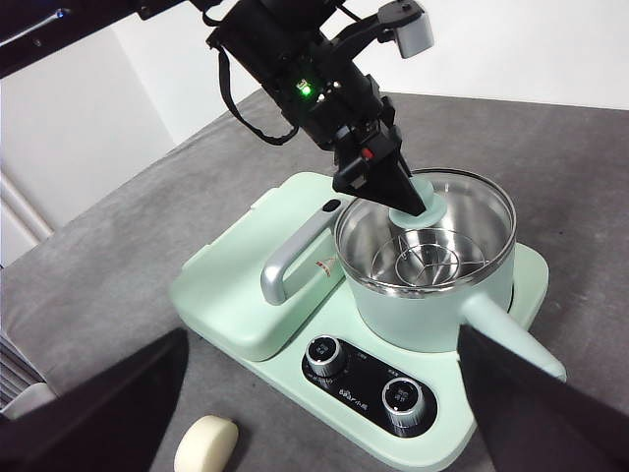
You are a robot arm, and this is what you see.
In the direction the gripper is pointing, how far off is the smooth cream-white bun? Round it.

I'd say 20 centimeters.

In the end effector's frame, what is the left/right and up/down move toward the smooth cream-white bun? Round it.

The move is 10 centimeters to the left and 25 centimeters down.

